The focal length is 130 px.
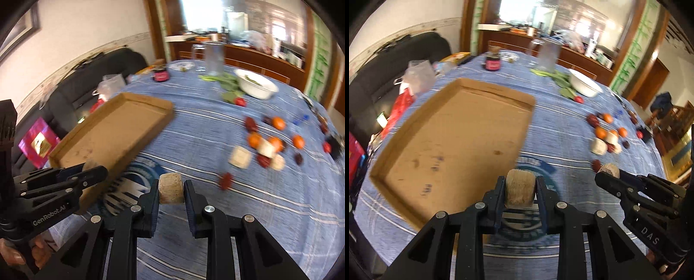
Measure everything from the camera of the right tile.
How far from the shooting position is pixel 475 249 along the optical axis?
0.042 metres

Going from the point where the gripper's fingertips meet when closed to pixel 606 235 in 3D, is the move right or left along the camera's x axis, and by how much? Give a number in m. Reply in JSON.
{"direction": "right", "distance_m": 0.044}

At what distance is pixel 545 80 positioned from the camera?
42.6cm

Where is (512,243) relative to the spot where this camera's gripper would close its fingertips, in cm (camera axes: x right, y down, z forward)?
(-1.0, 9.5, 1.0)

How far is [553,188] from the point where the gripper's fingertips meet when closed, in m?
0.095

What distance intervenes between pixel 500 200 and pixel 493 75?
1.323ft

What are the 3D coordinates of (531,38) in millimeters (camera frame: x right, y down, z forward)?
(83, -825, 773)

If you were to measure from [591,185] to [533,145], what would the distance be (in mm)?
135

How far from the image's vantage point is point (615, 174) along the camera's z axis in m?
0.126

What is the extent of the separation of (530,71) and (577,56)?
0.625m

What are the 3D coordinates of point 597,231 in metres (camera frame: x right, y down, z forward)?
(0.041, 0.047, 0.051)

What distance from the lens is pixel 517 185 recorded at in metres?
0.105

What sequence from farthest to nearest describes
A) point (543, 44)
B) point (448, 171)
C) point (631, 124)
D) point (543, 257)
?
1. point (631, 124)
2. point (543, 44)
3. point (448, 171)
4. point (543, 257)

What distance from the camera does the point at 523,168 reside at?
213 mm

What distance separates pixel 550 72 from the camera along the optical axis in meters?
0.458

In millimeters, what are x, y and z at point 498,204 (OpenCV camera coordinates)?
(-14, 38, 77)

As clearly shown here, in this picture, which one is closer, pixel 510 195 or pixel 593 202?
pixel 510 195

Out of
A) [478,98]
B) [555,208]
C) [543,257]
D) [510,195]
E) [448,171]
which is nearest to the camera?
[555,208]

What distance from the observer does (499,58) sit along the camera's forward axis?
37.5cm

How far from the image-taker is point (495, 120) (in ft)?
0.853

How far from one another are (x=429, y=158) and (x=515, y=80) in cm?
33.5

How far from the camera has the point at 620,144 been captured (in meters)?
0.318

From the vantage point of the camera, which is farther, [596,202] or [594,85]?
[594,85]

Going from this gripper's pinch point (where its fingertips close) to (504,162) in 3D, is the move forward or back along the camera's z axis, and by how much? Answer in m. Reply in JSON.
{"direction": "forward", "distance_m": 0.079}

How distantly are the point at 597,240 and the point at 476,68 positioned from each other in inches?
19.68

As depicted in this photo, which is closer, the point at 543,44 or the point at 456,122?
the point at 456,122

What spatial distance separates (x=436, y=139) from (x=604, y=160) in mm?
352
